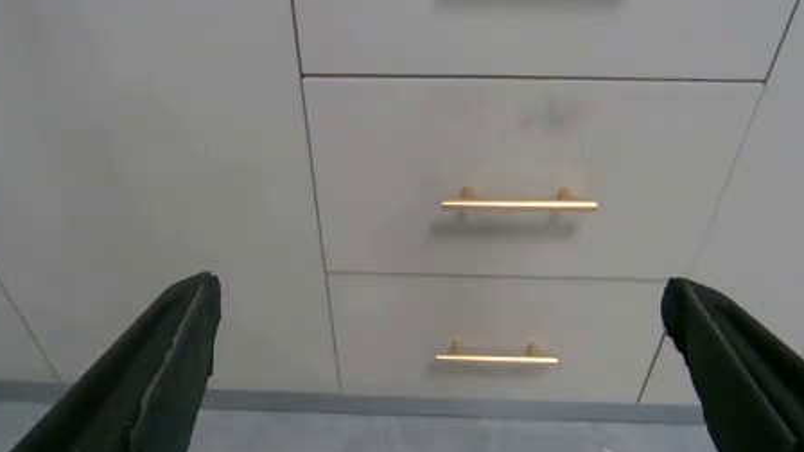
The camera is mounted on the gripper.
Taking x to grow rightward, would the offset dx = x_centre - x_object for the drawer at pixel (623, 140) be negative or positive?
negative
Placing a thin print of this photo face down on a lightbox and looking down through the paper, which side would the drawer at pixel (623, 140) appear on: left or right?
left
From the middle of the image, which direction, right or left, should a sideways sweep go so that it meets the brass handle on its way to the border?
right
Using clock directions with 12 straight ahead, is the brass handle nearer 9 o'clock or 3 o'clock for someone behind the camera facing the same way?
3 o'clock
